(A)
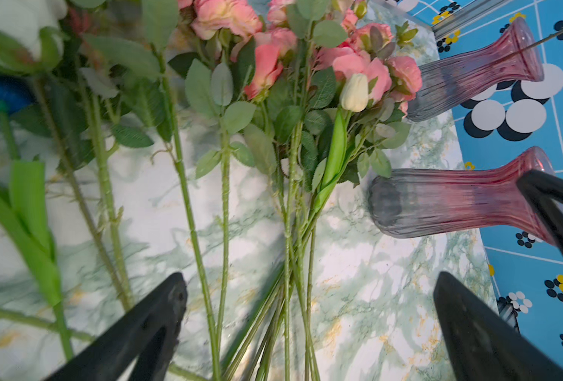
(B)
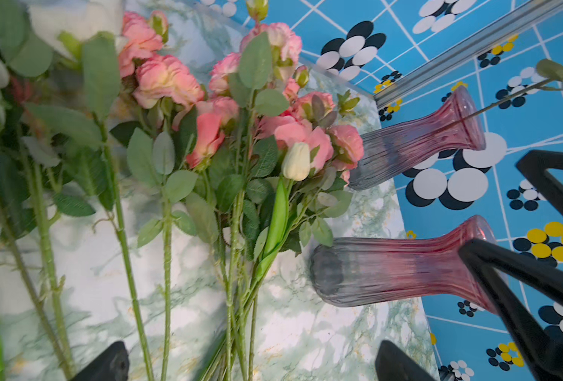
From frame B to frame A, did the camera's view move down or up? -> down
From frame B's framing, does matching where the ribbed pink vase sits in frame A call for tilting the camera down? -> yes
